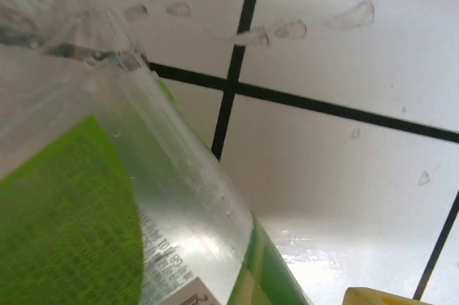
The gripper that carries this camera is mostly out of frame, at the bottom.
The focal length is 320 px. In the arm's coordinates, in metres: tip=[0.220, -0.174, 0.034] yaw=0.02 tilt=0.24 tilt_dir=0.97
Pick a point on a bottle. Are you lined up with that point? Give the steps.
Bottle: pixel (151, 296)
Where the gripper would land: (191, 257)
Error right in the picture: about -0.014 m
Error up in the picture: about 0.023 m (measured in the arm's xy plane; from this camera angle, the point appears below the landing spot)
Picture right, in the arm's axes = (cos(yaw), sin(yaw)) = (cos(0.02), sin(0.02)) = (1.000, 0.020)
Picture up, in the arm's axes = (-sin(yaw), cos(yaw)) = (-0.020, 1.000)
Move = error right * picture right + error up * picture up = -0.014 * (1.000, 0.020) + 0.023 * (-0.020, 1.000) = (-0.014, 0.023) m
Goal = tip + move = (0.220, -0.174) + (-0.014, 0.023) = (0.206, -0.151) m
Length of the move = sqrt((-0.014)^2 + 0.023^2) = 0.027 m
Lined up (within 0.02 m)? 0.027 >= 0.02, so no
